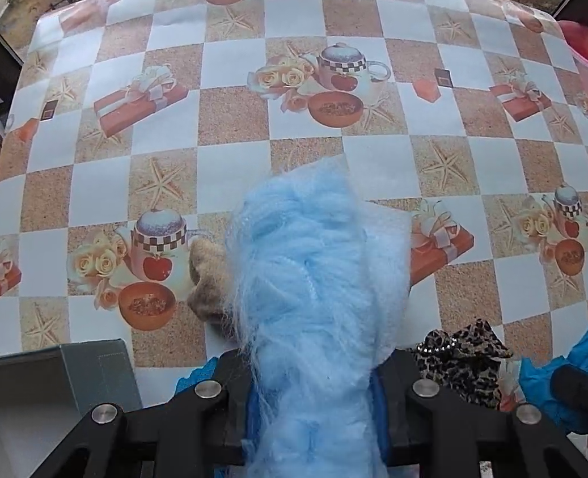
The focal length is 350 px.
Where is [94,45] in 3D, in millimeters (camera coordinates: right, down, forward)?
(-239, -226, 316)

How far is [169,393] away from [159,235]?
0.133 metres

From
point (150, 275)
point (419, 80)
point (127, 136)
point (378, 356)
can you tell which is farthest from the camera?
point (419, 80)

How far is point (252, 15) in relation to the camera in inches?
12.88

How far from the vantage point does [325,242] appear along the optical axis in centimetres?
9.2

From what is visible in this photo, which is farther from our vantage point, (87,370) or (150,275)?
(150,275)

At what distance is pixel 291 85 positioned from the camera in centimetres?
31.4

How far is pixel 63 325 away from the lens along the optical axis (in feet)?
0.855

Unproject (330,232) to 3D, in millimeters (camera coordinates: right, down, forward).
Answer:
(10, -2, 93)

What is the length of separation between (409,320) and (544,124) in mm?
293

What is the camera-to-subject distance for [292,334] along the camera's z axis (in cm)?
8.2

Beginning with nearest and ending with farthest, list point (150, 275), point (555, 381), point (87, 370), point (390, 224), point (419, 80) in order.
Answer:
1. point (390, 224)
2. point (555, 381)
3. point (87, 370)
4. point (150, 275)
5. point (419, 80)

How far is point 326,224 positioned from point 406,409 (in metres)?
0.053

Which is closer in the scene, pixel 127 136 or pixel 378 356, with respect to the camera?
pixel 378 356

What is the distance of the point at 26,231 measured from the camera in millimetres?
273

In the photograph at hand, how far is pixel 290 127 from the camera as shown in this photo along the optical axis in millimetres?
305

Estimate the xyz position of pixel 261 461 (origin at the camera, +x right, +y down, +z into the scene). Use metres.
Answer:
(-0.008, 0.051, 0.068)

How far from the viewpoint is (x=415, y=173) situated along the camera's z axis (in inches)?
11.88

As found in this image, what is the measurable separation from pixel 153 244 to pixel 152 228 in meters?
0.014

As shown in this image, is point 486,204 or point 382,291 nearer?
point 382,291

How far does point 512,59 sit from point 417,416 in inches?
18.04

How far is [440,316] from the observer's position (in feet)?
0.905
